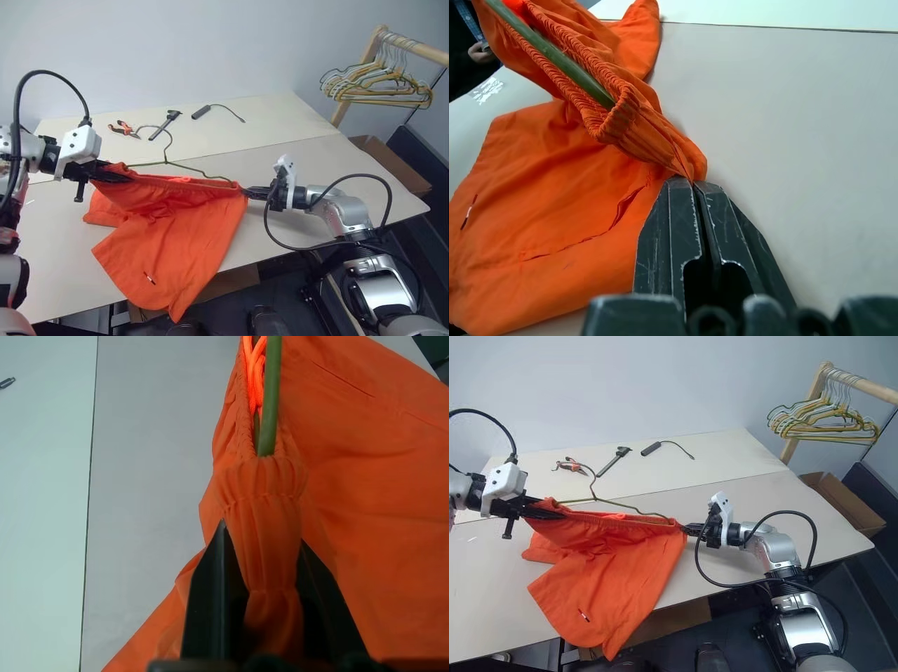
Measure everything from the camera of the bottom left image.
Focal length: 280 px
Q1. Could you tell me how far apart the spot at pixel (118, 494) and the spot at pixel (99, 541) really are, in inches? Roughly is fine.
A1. 2 inches

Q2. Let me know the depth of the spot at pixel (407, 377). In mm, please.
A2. 206 millimetres

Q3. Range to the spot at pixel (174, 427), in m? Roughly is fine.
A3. 0.31 metres

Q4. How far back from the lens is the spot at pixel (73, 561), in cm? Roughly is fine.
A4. 29 centimetres

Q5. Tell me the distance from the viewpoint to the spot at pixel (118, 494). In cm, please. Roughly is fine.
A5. 30 centimetres

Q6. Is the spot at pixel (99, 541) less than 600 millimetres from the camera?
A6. yep

